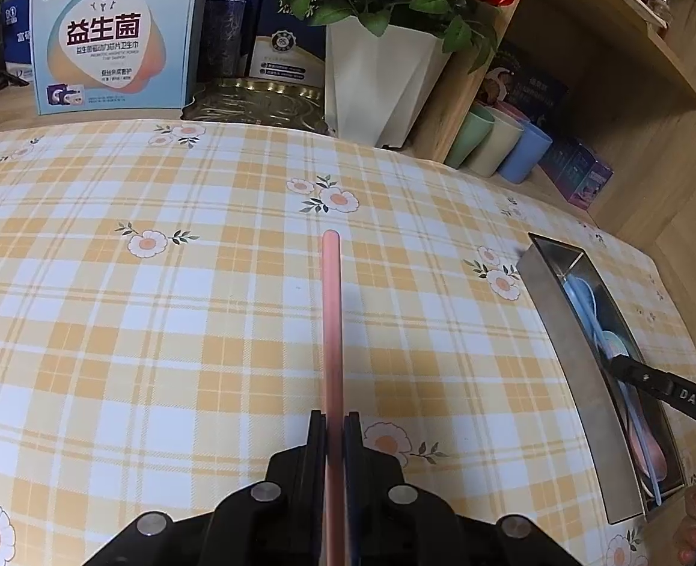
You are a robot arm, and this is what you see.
What's the length of the vector from the pink chopstick at x=333, y=335 to the table at x=95, y=317 in m? Answer in a sentence.

The distance from the pink chopstick at x=333, y=335 to the table at x=95, y=317 is 0.163 meters.

depth of the pink chopstick at x=333, y=335
(in m) Answer in a sentence.

The scene depth at the pink chopstick at x=333, y=335 is 0.144 meters.

Along the viewing direction, how far away is pixel x=309, y=30 in m? Answer in a sentence.

In camera coordinates, pixel x=309, y=30 has a depth of 0.554 meters.

depth from camera for the table at x=95, y=317
(in m) Answer in a sentence.

Relative to the camera, the table at x=95, y=317 sits at a depth of 0.196 meters.

In terms of distance to the camera, which is greater: pixel x=183, y=476 or pixel x=255, y=76? Answer in a sentence.

Looking at pixel x=183, y=476 and pixel x=255, y=76, the one further back is pixel x=255, y=76.

Tell me the distance from the camera to pixel x=177, y=468. (in m) Answer in a sentence.

The camera is separated from pixel x=177, y=468 by 0.155 meters.

